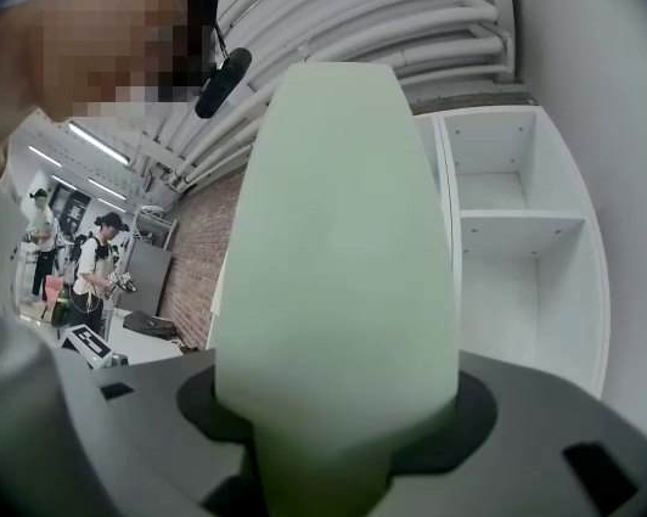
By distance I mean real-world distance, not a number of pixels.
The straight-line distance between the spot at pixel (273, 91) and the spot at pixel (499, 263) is 56.7 inches.
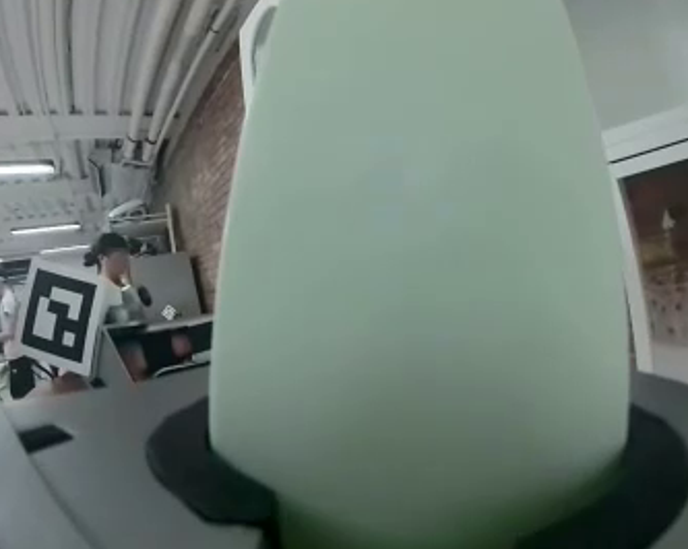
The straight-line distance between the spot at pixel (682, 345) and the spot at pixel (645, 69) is 16.8 inches.
